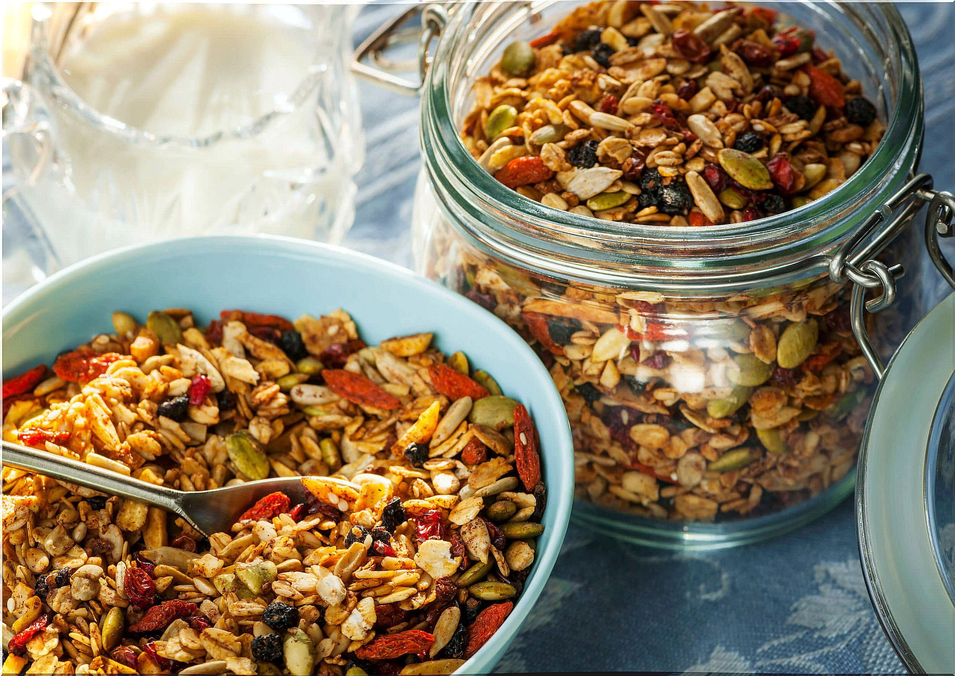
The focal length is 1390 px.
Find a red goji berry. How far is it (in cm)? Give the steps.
Location: (526, 448)
Edges: (521, 404), (532, 490)
Span in the image = sqrt((532 - 521)^2 + (490 - 404)^2) = 87 px
Real span: about 1.7 cm
Depth = focal length * real span / span in the image = 1390 * 1.7 / 87 = 27.2 cm
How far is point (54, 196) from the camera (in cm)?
37.0
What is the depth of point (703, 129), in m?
0.290
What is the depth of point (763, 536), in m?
0.317
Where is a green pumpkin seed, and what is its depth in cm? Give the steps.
Location: (745, 169)
Edges: (719, 152), (772, 186)
Span in the image = sqrt((772 - 719)^2 + (186 - 152)^2) = 63 px
Real span: about 1.3 cm
Depth = focal length * real span / span in the image = 1390 * 1.3 / 63 = 28.7 cm
